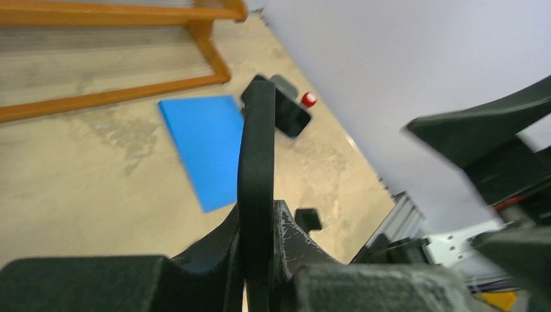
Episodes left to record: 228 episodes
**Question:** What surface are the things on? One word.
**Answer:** Table

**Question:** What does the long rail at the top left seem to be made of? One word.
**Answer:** Wood

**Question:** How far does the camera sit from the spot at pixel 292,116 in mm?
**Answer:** 577

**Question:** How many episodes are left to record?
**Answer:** There are 228 episodes left to record.

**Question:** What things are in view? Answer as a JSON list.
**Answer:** ["wooden frame", "flat blue rectangle", "black object", "small red object", "table", "gripper parts"]

